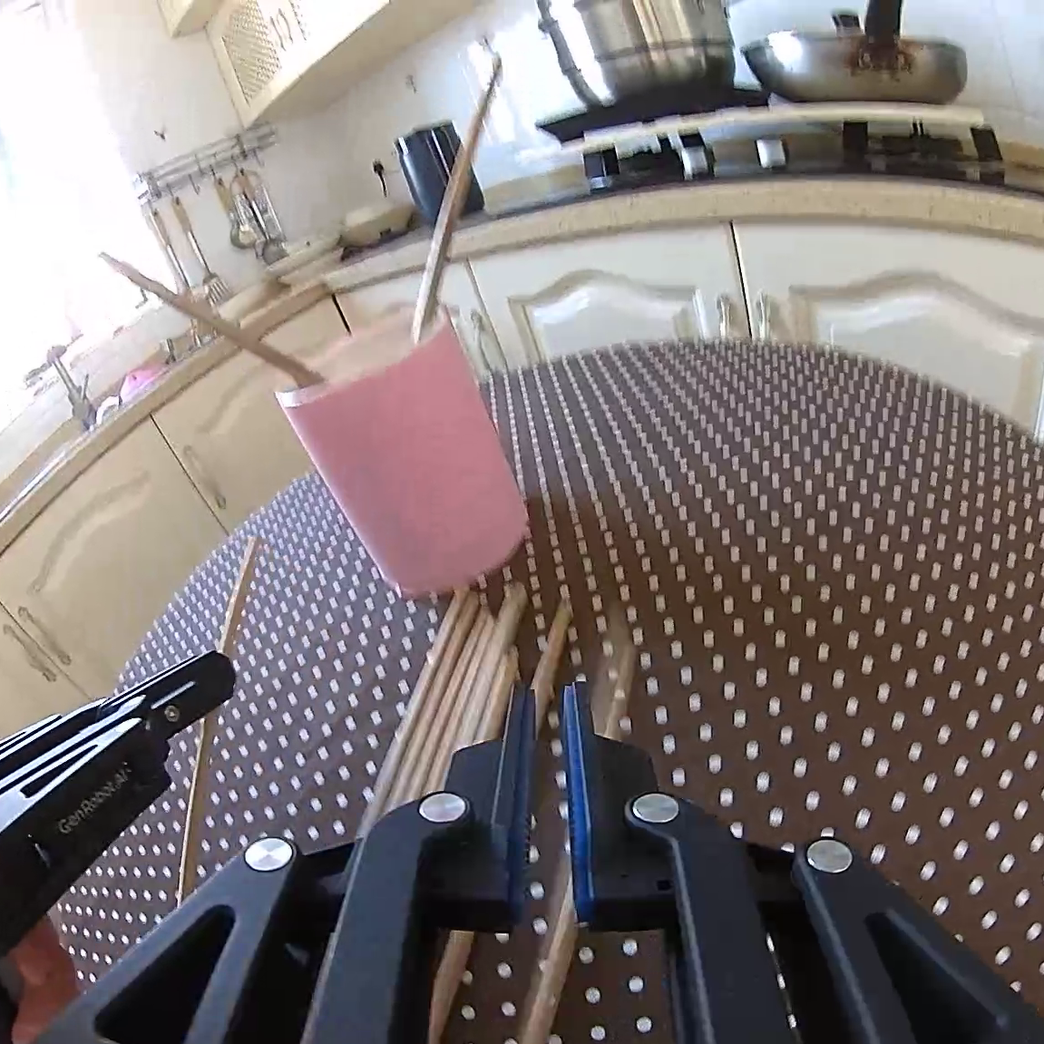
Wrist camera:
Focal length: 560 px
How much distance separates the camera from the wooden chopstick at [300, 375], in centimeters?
The distance between the lens and the wooden chopstick at [300, 375] is 22.8 centimetres.

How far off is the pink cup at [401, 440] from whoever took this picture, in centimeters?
Looking through the camera, the pink cup at [401, 440] is about 21.0 centimetres away.

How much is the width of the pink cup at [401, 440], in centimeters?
The pink cup at [401, 440] is roughly 7.5 centimetres across.

